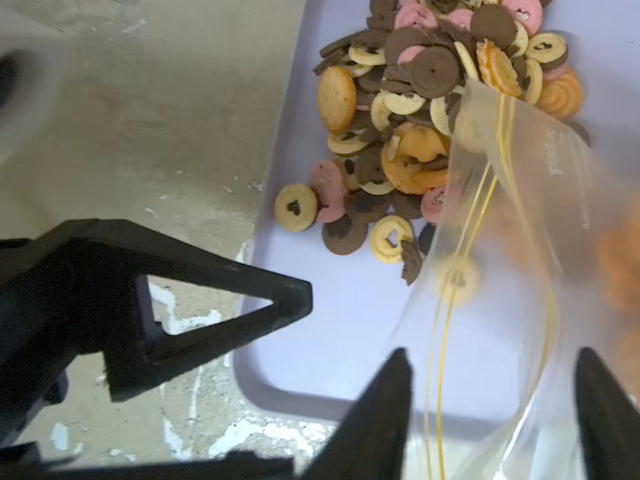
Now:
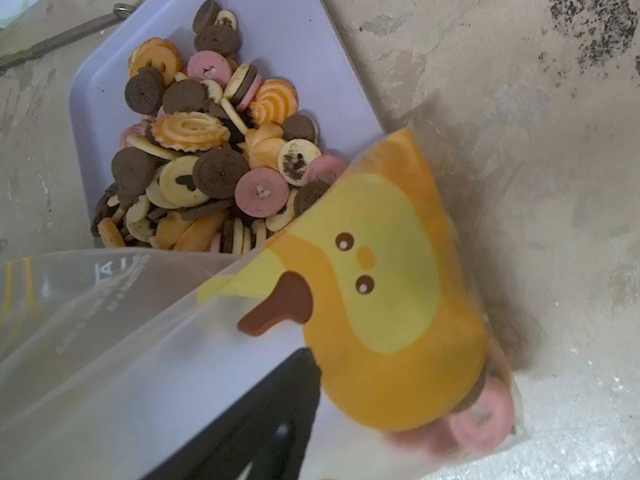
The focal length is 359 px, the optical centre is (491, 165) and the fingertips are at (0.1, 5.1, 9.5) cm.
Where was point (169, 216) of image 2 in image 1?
[422, 130]
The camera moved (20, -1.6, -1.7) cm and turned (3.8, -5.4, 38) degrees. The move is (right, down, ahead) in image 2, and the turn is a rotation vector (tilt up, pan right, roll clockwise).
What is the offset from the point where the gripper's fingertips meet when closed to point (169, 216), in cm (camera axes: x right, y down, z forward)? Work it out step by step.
In image 1: (422, 130)
Lens distortion: small
Without the rotation = (422, 130) rotated by (-3.8, 5.4, -38) degrees = (455, 191)
Disparity in x = 455 - 169 = 286 px
Pixels from centre = 455 - 491 = -36 px
Depth = (focal length · move right - pixels from centre · move ahead) / disparity = (359 · 20 - (-36) · (-1.7)) / 286 = (7180 - 61.2) / 286 = 7118.8 / 286 = 24.9 cm
Right of the camera ≈ -22.4 cm
Down from the camera ≈ 3.3 cm
From the fingertips = (right, down, depth) - fingertips = (-22.4, 3.3, 24.9) - (0.1, 5.1, 9.5) = (-22.5, -1.8, 15.4) cm
Between the fingers? no
